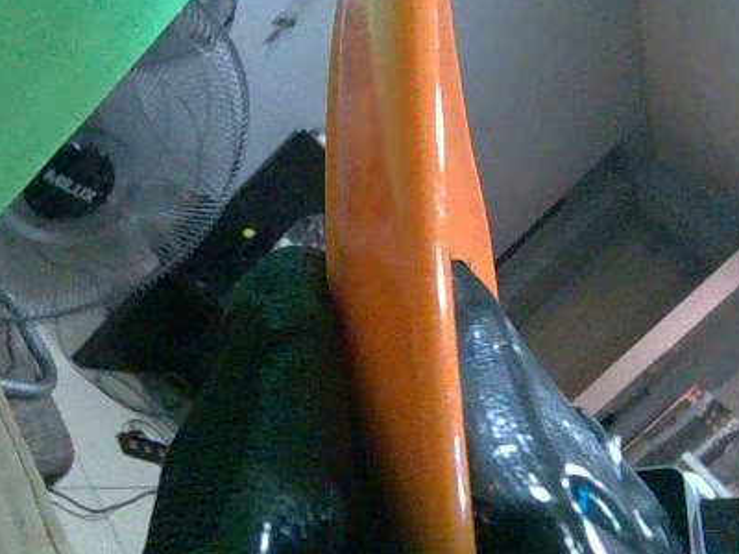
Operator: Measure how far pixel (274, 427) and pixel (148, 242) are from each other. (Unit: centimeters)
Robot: roughly 87.8 centimeters
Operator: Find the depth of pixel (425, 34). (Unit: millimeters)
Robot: roughly 60 millimeters
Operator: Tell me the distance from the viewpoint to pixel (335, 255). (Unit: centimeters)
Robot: roughly 7.6 centimeters
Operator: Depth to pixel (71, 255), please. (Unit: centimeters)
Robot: roughly 85.6 centimeters
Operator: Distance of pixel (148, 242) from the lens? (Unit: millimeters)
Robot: roughly 897 millimeters
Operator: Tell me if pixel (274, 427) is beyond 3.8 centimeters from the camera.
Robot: yes
